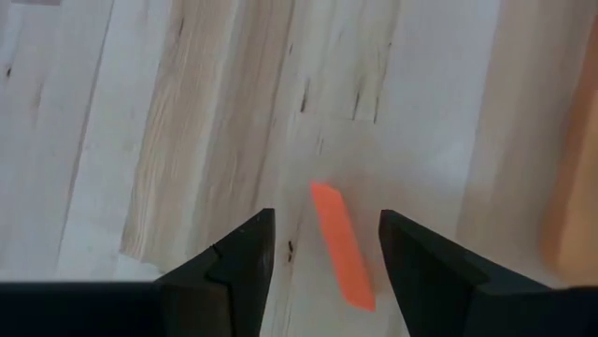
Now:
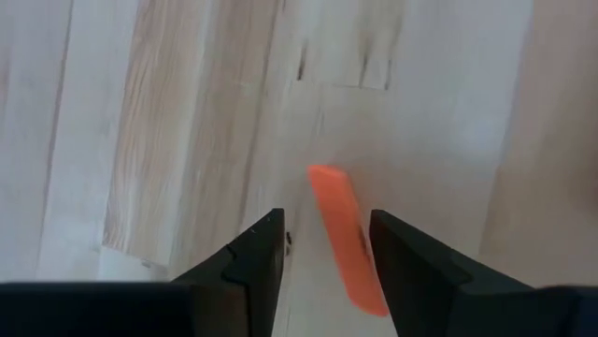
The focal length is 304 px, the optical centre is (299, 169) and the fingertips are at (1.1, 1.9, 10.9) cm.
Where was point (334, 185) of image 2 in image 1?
[330, 200]
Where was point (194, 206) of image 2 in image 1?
[207, 217]
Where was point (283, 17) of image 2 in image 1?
[289, 59]
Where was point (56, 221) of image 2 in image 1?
[77, 229]
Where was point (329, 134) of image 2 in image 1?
[326, 156]
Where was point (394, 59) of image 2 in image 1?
[381, 97]
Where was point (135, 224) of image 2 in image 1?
[152, 233]
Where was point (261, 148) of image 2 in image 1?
[268, 167]
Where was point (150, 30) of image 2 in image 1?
[174, 65]
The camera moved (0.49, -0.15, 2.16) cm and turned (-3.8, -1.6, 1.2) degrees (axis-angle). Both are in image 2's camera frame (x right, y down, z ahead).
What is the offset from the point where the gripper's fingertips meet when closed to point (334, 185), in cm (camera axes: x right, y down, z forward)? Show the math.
In image 1: (330, 200)
Lens distortion: small
Without the rotation = (330, 200) rotated by (3.8, 1.6, -1.2) degrees = (339, 179)
Disparity in y = 179 - 185 = -6 px, too small to triangulate
Estimated depth: about 10.8 cm
Right of the camera = (x - centre x) * depth / focal length = (334 - 299) * 10.8 / 304 = 1.2 cm
Down from the camera = (y - centre y) * depth / focal length = (185 - 169) * 10.8 / 304 = 0.6 cm
From the fingertips = (right, down, depth) - fingertips = (1.2, 0.6, 10.8) - (1.1, 1.9, 10.9) = (0.1, -1.3, -0.1) cm
Between the fingers? maybe
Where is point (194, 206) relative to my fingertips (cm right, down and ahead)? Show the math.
In image 1: (207, 217)
Lens distortion: small
Without the rotation = (207, 217) rotated by (3.8, 1.6, -1.2) degrees = (218, 198)
Disparity in x = 218 - 194 = 24 px
Pixels from centre = 218 - 299 = -81 px
Depth = (focal length * move right - pixels from centre * move ahead) / disparity = (304 * 0.49 - (-81) * 2.16) / 24 = (148.96 - (-174.96)) / 24 = 323.92 / 24 = 13.5 cm
Right of the camera = (x - centre x) * depth / focal length = (194 - 299) * 13.5 / 304 = -4.7 cm
Down from the camera = (y - centre y) * depth / focal length = (206 - 169) * 13.5 / 304 = 1.6 cm
From the fingertips = (right, down, depth) - fingertips = (-4.7, 1.6, 13.5) - (1.1, 1.9, 10.9) = (-5.8, -0.3, 2.6) cm
Between the fingers? no
